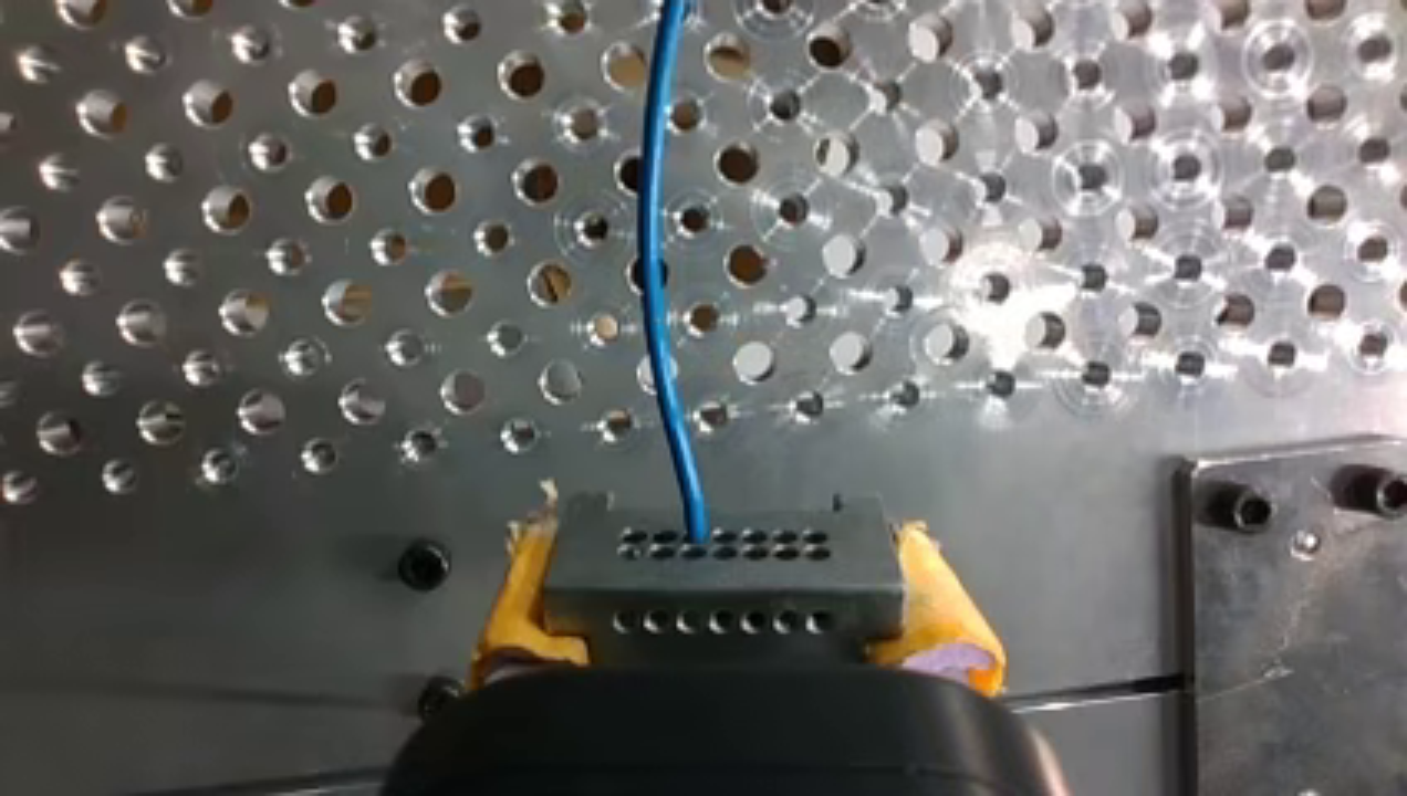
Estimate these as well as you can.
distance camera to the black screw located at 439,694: 20.8 cm
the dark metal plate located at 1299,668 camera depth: 21.6 cm
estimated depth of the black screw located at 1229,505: 20.6 cm
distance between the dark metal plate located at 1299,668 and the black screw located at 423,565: 18.8 cm
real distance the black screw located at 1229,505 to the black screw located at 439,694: 16.7 cm
